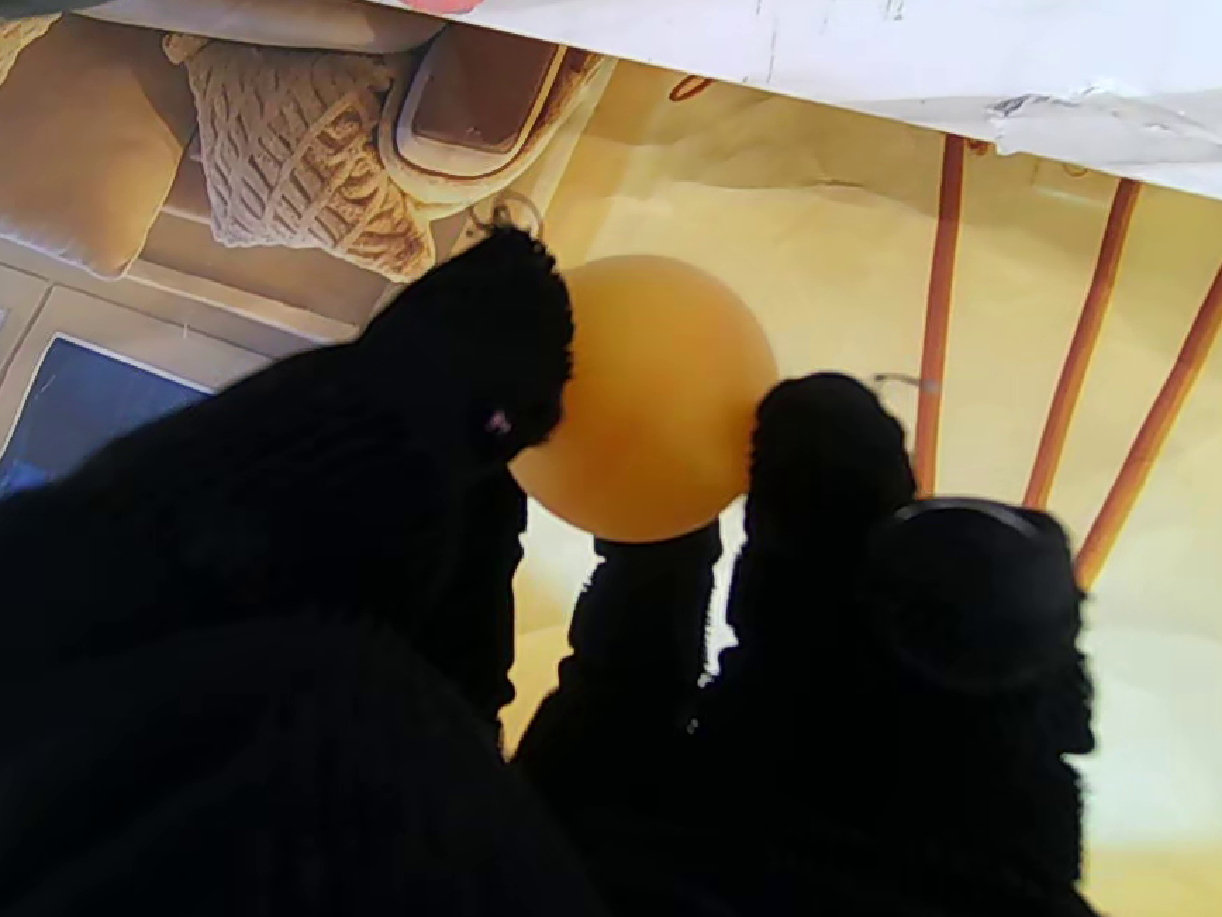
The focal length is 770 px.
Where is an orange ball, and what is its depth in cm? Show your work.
Position in the image: (635, 473)
Edge pixels: (611, 538), (687, 265)
Size in pixels = sqrt((687 - 611)^2 + (538 - 265)^2) = 283 px
Actual size ≈ 4.4 cm
Depth = focal length * actual size / size in pixels = 770 * 4.4 / 283 = 12.0 cm
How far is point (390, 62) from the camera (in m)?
0.568
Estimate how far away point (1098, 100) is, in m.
0.334
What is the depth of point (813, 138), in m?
0.478
